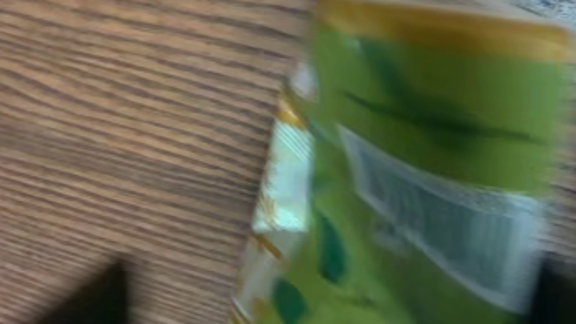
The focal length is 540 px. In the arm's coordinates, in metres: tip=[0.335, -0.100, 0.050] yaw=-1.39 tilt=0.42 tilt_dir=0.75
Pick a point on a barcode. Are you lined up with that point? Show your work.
Barcode: pixel (470, 223)
Going straight down, the gripper lands at: (327, 257)
Gap right in the picture ≈ 0.025 m
Gap up in the picture ≈ 0.016 m
Picture right, in the arm's axes = (cos(yaw), sin(yaw)) = (cos(-1.39), sin(-1.39)) = (0.180, -0.984)
Picture up, in the arm's axes = (-sin(yaw), cos(yaw)) = (0.984, 0.180)
Move = gap right × picture right + gap up × picture up = 0.025 × (0.180, -0.984) + 0.016 × (0.984, 0.180) = (0.020, -0.022) m
Target = tip + move = (0.335, -0.100) + (0.020, -0.022) = (0.355, -0.122) m
Length of the move = √(0.020² + (-0.022)²) = 0.030 m
Lined up (within 0.02 m)? 0.030 ≥ 0.02, so no
